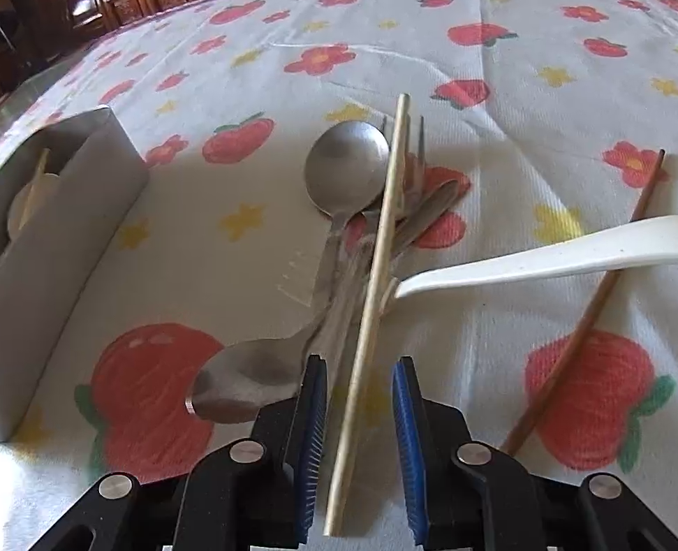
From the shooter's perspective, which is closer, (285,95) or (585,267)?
(585,267)

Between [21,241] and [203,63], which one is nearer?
[21,241]

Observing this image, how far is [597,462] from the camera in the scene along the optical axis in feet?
0.345

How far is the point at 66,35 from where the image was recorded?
138.6 centimetres

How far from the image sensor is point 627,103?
0.650ft

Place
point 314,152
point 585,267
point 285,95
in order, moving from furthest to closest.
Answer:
point 285,95
point 314,152
point 585,267

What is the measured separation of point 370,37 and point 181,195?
203 millimetres

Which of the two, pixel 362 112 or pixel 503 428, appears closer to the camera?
pixel 503 428

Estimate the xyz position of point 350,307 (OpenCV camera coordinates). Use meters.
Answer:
(0.004, 0.012, 0.161)

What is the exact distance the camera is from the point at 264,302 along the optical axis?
0.175 meters

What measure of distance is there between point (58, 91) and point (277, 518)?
721 millimetres

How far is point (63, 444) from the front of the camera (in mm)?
155

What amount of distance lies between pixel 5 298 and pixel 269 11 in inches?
16.99

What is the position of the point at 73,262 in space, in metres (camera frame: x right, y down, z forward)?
(-0.145, -0.006, 0.203)

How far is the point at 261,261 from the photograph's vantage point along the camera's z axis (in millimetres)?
190

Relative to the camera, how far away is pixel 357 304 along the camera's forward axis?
6.35 inches

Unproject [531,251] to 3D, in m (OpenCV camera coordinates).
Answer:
(0.052, -0.006, 0.109)

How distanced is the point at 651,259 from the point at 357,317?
0.103 metres

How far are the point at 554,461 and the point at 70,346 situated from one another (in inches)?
8.63

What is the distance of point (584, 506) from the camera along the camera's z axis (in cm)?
6.0

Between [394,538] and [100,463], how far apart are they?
12.0 cm

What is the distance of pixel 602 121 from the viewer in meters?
0.193

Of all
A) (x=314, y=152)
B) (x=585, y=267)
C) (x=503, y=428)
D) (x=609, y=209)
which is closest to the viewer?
(x=585, y=267)
